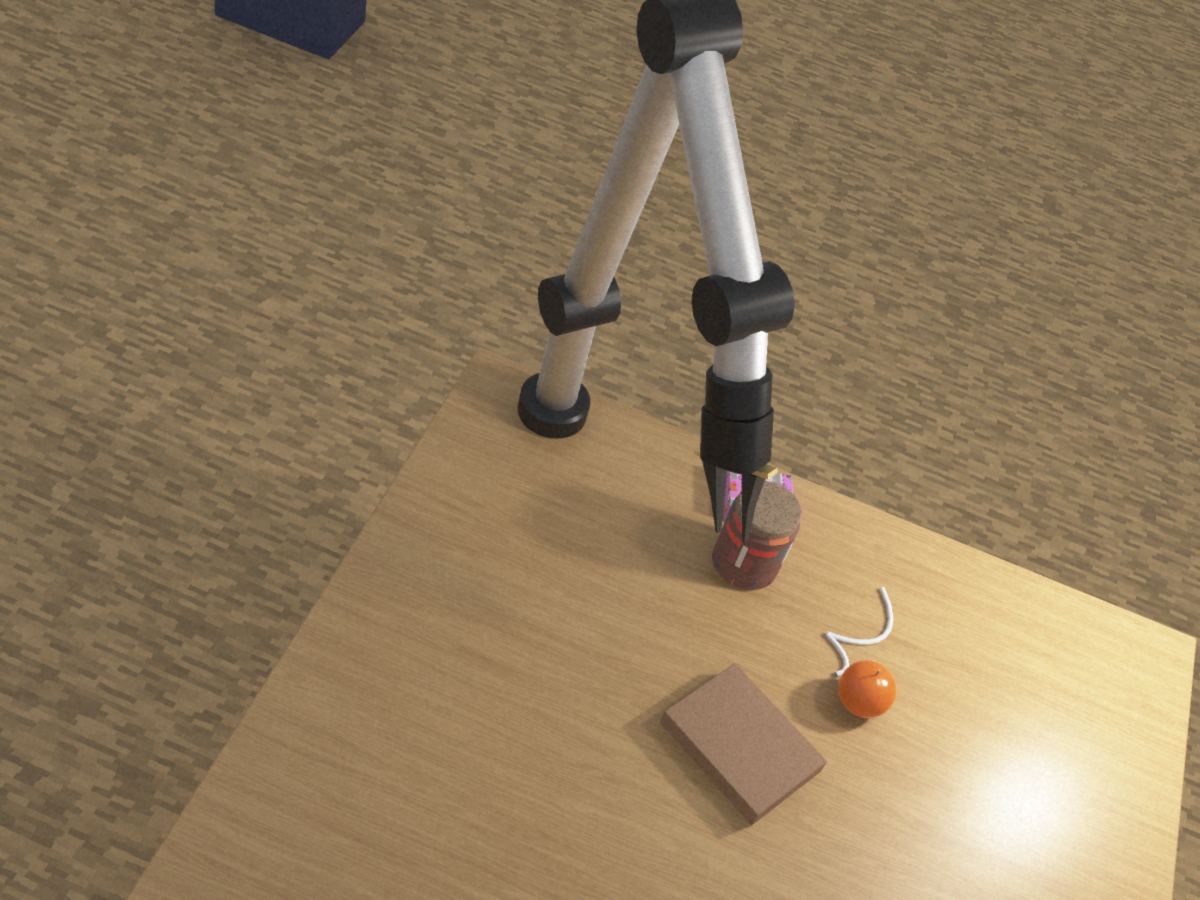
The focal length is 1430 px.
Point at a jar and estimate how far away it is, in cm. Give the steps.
Location: (763, 542)
Edge pixels: (733, 584), (781, 485)
Apparent span = sqrt((781 - 733)^2 + (584 - 485)^2) = 110 px
Real span ≈ 12.9 cm
Depth = focal length * real span / apparent span = 1430 * 12.9 / 110 = 167.7 cm
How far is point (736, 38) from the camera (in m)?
1.294
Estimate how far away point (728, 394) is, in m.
1.369
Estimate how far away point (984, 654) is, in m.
1.673
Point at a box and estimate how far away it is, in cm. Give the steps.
Location: (743, 743)
Edge pixels: (696, 689), (790, 794)
Apparent span = sqrt((790 - 696)^2 + (794 - 689)^2) = 141 px
Real span ≈ 14.7 cm
Depth = focal length * real span / apparent span = 1430 * 14.7 / 141 = 149.1 cm
